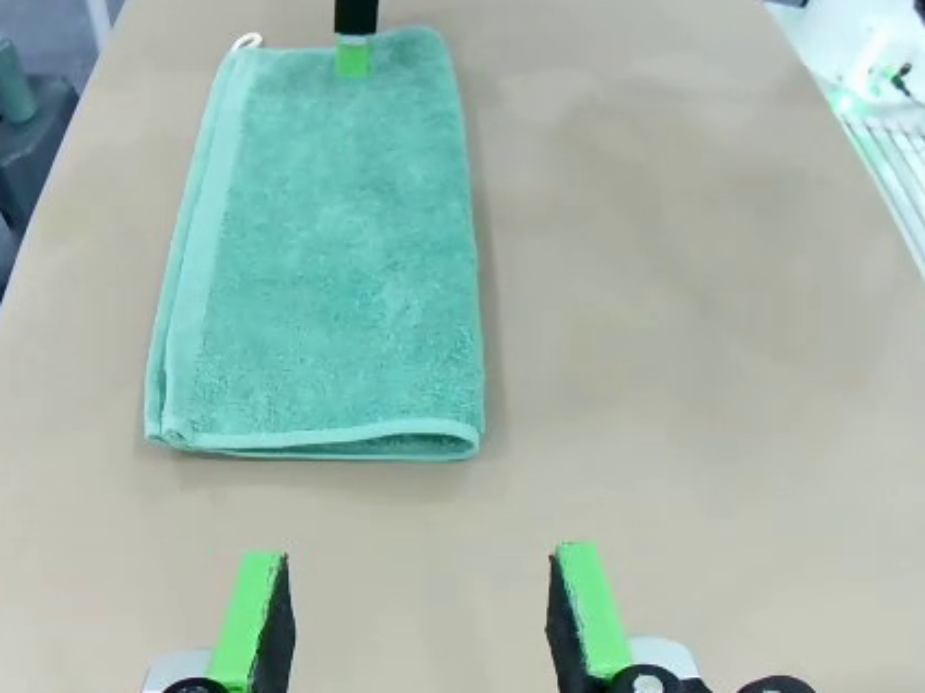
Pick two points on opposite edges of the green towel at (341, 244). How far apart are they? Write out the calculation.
Physical size ≈ 17.7 cm
Edges: (171, 244), (473, 244)
Apparent size = 473 − 171 = 302 px
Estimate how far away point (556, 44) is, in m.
0.59
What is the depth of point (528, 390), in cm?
40.8
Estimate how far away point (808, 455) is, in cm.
39.3
